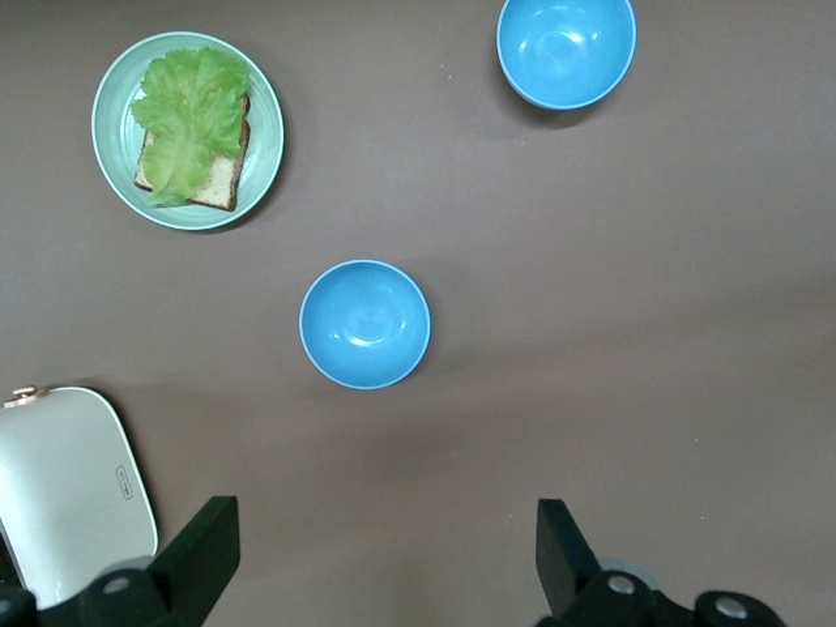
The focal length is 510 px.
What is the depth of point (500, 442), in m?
0.59
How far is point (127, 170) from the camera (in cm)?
55.0
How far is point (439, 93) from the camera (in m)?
0.55
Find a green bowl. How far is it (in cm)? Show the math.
Location: (118, 133)
Edge pixels: (187, 32), (187, 229)
Span in pixels = 229 - 32 = 197 px
Actual span ≈ 20.5 cm
Depth = focal length · actual span / span in pixels = 510 · 20.5 / 197 = 53.1 cm
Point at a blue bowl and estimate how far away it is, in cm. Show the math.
Location: (363, 316)
Edge pixels: (299, 324), (430, 324)
Span in pixels = 430 - 299 = 131 px
Actual span ≈ 13.7 cm
Depth = focal length · actual span / span in pixels = 510 · 13.7 / 131 = 53.3 cm
